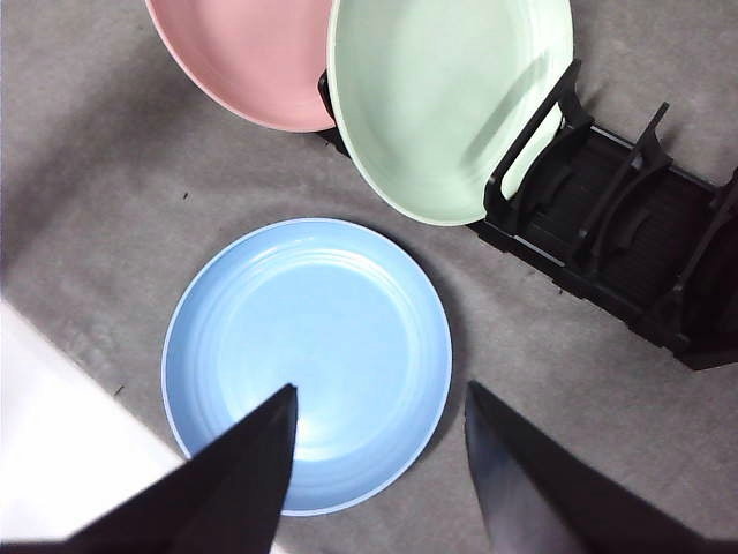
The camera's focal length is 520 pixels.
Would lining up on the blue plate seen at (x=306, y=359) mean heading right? no
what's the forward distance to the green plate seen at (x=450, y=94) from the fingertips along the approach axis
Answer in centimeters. 27.2cm
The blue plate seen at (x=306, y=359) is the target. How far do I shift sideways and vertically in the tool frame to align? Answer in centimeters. 5.2cm to the left; 11.9cm down
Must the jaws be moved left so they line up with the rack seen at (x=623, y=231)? no
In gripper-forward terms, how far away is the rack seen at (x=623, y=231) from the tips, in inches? 9.6in
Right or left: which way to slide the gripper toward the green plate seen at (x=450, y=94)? right
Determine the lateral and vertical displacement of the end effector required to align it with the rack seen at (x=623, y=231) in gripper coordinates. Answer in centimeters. 16.9cm to the right; 3.0cm down
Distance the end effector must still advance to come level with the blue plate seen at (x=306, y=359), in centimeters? 22.2cm
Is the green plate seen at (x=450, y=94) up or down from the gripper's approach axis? up
